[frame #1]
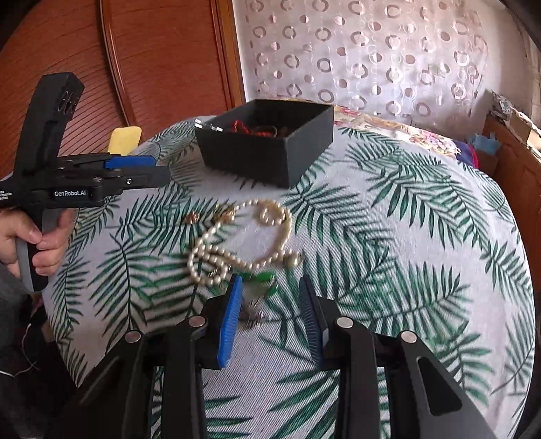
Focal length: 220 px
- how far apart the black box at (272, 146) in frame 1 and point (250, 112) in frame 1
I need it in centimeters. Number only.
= 14.9
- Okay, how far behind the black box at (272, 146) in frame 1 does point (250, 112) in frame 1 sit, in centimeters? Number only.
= 11.0
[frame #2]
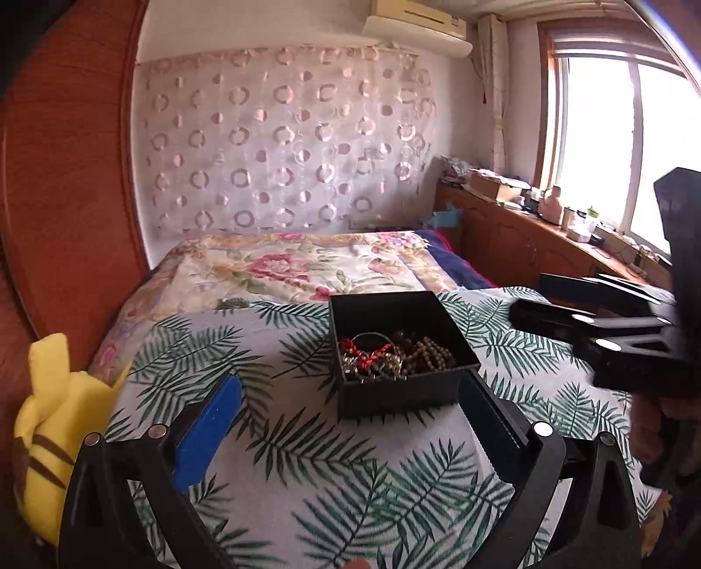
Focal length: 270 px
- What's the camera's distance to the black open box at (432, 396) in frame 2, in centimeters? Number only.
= 22.9
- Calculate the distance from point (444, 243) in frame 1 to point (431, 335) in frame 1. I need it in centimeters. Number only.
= 8.7
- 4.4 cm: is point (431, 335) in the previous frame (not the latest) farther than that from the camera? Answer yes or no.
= yes
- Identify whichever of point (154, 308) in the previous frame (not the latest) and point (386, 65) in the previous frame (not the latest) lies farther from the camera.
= point (386, 65) in the previous frame (not the latest)
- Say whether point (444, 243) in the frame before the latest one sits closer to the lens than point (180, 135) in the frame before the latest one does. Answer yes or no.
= yes
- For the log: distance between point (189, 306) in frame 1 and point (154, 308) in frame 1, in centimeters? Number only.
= 3.1
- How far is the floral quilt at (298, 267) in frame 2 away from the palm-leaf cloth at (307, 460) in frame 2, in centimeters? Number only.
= 96.8
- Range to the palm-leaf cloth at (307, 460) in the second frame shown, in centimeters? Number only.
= 19.4
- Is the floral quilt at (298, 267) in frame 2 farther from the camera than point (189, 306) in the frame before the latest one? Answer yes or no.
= yes
